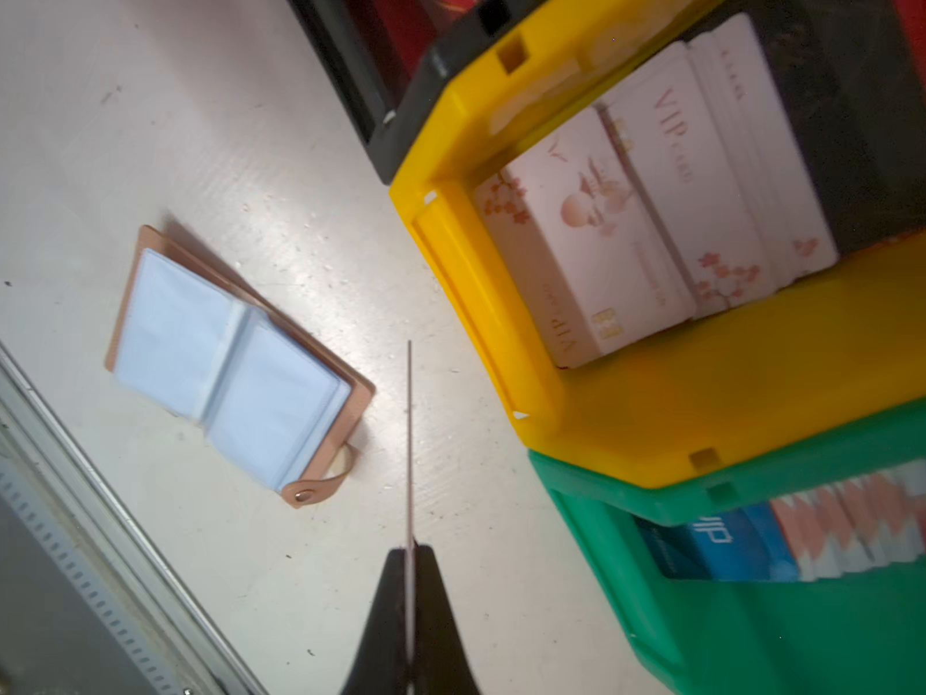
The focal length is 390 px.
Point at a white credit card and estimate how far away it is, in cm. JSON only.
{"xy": [659, 114], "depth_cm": 14.0}
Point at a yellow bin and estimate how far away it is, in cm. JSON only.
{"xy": [871, 336], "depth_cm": 10.5}
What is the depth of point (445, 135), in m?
0.111
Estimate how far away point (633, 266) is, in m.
0.156
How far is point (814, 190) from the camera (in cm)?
13.5
